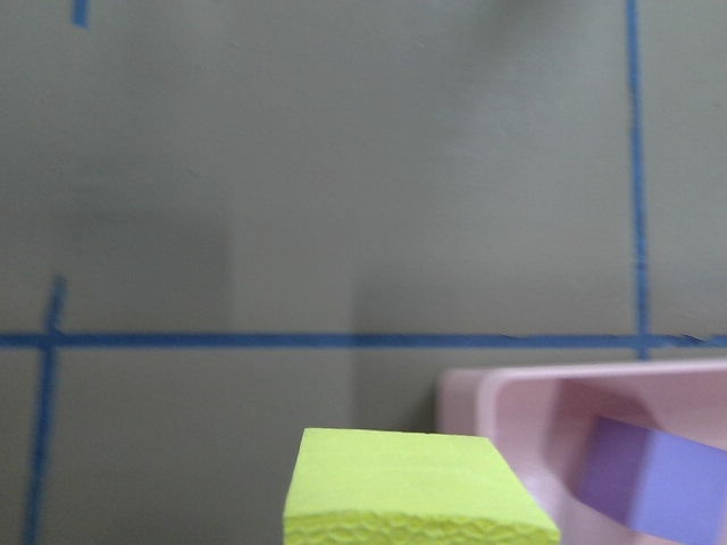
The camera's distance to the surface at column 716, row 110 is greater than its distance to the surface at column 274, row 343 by 2.8 inches.
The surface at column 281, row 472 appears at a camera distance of 13.4 inches.
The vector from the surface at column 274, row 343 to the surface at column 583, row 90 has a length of 11.7 inches.
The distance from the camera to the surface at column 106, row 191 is 13.3 inches.
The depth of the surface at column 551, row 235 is 15.2 inches.
